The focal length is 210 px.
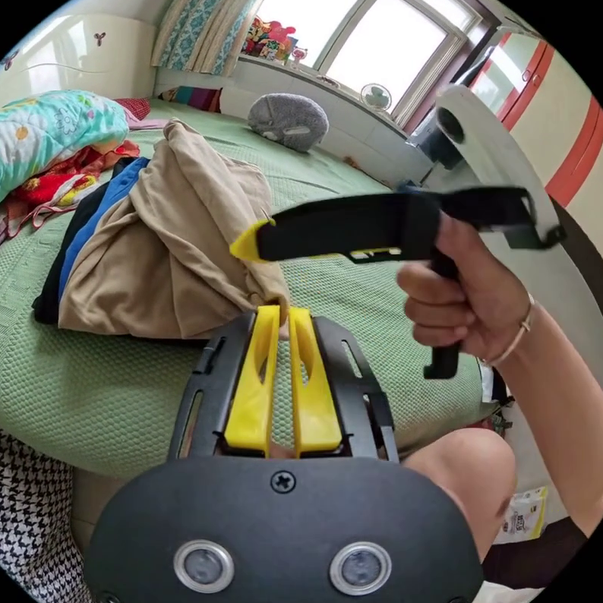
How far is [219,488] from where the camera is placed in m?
0.038

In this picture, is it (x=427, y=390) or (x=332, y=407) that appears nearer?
(x=332, y=407)

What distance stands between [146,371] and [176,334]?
0.062 meters

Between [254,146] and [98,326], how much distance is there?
3.262 ft

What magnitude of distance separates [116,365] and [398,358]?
0.442m

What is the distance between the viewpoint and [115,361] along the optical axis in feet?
0.579

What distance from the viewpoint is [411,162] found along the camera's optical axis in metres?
1.596

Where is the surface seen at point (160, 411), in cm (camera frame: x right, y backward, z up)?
(-15.2, -17.8, -11.7)

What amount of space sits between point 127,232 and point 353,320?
1.187 feet

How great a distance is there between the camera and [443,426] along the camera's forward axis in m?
0.380

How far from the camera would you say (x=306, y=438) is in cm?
6.0

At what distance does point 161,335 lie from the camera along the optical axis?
18.5 cm

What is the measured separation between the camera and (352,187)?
1.027 meters

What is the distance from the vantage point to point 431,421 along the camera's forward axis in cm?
35.0

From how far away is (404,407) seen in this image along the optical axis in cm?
31.9

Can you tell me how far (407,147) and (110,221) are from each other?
2.158m

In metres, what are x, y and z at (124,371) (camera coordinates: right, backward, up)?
(-0.197, -0.177, -0.075)

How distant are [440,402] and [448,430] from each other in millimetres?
125

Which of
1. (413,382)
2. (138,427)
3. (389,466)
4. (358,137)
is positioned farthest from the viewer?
(358,137)

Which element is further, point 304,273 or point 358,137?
point 358,137

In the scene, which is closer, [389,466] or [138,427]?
[389,466]

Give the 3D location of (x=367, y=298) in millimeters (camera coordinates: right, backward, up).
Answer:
(140, -438, 9)

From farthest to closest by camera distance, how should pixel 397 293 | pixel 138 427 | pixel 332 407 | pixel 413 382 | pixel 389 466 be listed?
pixel 397 293
pixel 413 382
pixel 138 427
pixel 332 407
pixel 389 466
